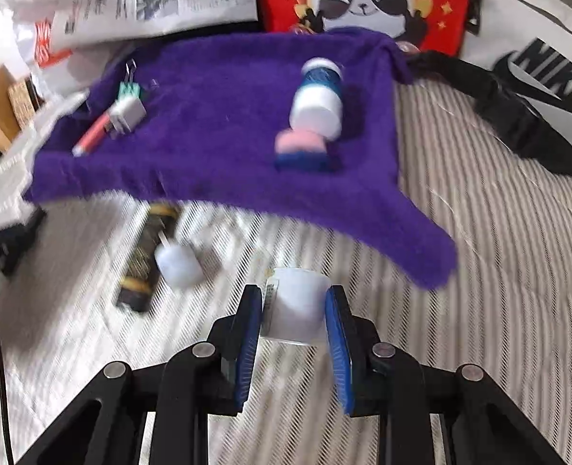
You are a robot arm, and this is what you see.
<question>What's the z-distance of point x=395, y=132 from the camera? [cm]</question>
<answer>Point x=395, y=132 sits about 17.5 centimetres away.</answer>
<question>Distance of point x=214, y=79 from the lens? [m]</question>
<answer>I'd say 0.285 metres.</answer>
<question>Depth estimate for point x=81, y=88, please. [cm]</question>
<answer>Its depth is about 35.0 centimetres.</answer>
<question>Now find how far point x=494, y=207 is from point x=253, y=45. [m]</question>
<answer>It's about 0.286 metres.</answer>
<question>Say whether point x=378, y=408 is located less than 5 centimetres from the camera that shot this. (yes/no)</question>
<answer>no</answer>
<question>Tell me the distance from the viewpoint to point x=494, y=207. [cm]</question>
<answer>That's 17.5 centimetres.</answer>
